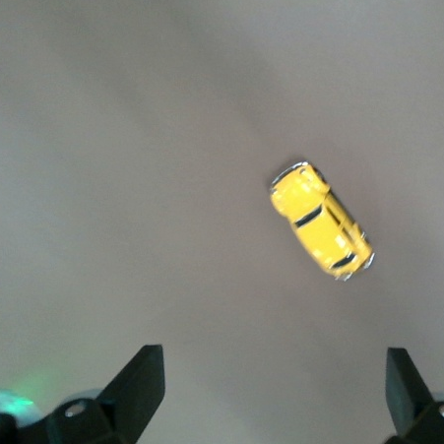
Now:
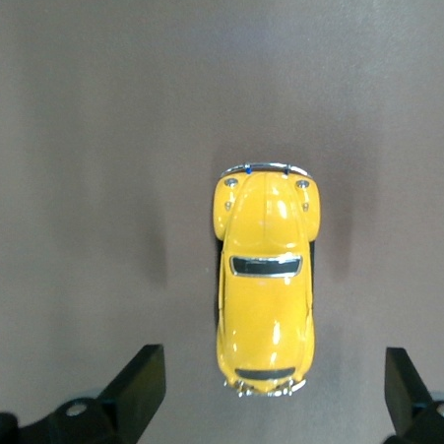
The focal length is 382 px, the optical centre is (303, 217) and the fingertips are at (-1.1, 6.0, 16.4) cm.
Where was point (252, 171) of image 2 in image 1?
[282, 179]
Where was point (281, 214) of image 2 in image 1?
[305, 191]
